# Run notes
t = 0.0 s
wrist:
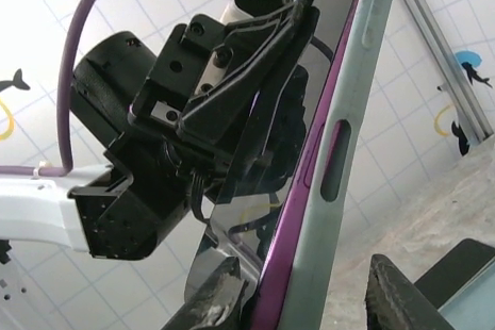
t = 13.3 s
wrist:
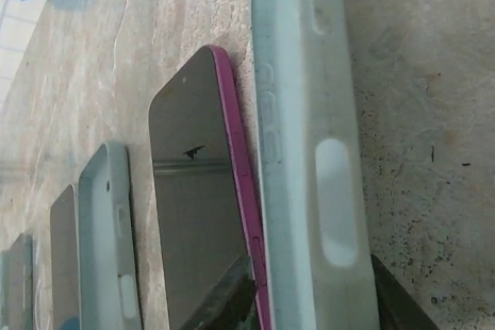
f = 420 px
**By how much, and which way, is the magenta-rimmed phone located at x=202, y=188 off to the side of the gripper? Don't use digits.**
Left forty-two millimetres.

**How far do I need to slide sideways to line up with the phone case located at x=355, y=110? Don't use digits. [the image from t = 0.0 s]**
Right twelve millimetres.

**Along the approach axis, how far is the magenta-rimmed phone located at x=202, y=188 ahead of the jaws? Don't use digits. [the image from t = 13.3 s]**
Seventy-five millimetres.

